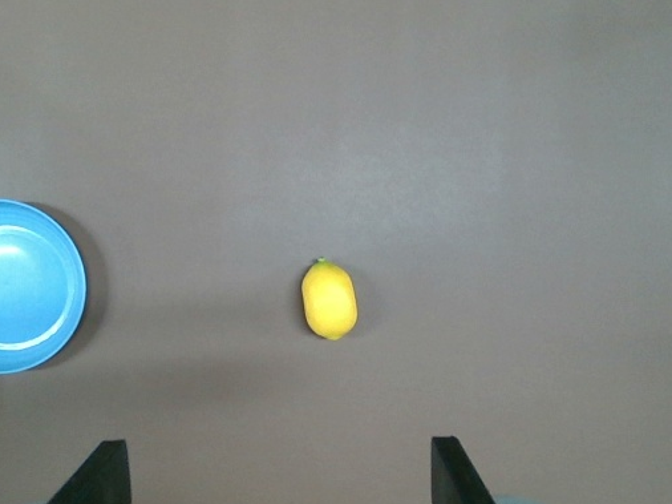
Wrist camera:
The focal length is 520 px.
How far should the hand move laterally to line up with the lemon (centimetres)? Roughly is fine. 3 cm to the right
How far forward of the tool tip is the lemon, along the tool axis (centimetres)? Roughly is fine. approximately 39 cm
